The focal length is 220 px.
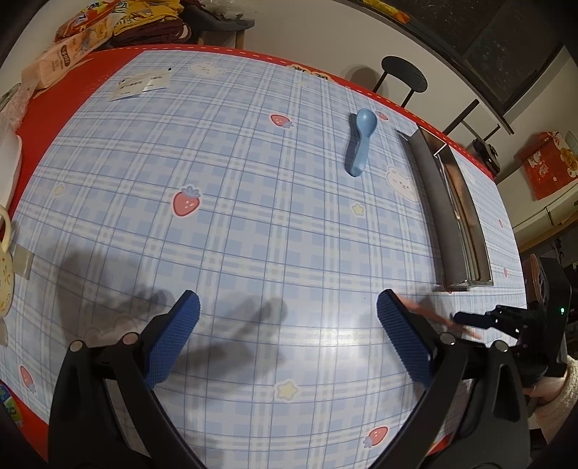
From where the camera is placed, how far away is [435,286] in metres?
0.23

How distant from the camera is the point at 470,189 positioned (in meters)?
0.38

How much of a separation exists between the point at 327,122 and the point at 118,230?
288 millimetres

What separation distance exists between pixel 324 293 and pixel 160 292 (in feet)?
0.44

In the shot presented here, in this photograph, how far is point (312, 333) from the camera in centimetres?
16.7

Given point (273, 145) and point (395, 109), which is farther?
point (395, 109)

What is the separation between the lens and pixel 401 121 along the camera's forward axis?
378 millimetres

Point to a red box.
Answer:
[549,166]

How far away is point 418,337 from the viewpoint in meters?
0.07

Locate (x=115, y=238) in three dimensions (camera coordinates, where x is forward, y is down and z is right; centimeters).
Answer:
(14.6, 0.6, -14.6)

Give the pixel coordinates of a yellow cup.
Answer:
(5, 274)

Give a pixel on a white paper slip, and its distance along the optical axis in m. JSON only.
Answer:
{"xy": [141, 84], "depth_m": 0.216}

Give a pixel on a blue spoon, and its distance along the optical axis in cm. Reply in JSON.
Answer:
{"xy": [361, 144], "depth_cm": 25.9}

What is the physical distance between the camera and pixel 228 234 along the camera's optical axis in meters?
0.18

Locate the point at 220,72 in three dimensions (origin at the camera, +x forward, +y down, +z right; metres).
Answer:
(0.275, -0.252, -0.109)

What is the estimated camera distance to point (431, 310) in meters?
0.21

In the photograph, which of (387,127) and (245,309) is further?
(387,127)

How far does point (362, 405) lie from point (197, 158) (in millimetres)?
284

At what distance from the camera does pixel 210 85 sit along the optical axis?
0.25 m

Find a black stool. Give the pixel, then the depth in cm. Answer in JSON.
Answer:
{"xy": [404, 75], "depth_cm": 73.8}

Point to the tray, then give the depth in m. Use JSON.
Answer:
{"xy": [433, 201], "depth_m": 0.279}

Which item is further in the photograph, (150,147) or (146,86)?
(146,86)

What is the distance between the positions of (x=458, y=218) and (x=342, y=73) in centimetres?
105.6
